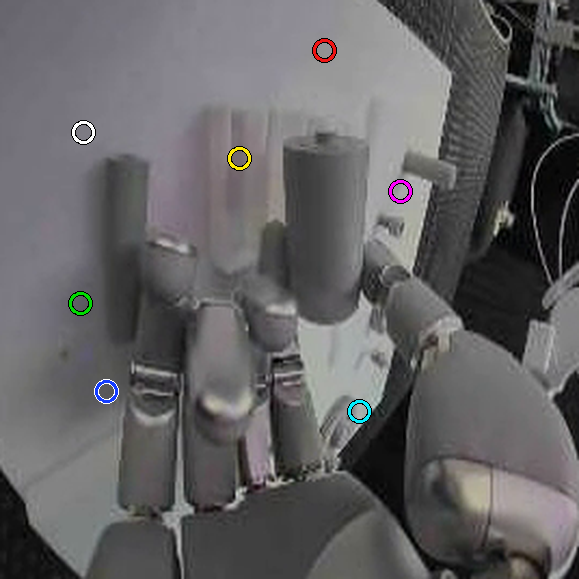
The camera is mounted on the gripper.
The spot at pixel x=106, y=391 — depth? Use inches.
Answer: Approximately 4.2 in
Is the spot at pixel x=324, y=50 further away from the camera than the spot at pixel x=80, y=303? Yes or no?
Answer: Yes
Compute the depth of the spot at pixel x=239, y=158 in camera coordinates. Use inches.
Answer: Approximately 4.7 in
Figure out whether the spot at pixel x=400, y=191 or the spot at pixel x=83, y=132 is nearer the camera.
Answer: The spot at pixel x=83, y=132
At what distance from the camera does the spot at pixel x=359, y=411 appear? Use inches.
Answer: Approximately 14.2 in
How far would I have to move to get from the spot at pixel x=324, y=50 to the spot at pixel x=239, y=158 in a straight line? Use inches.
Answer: Approximately 2.6 in
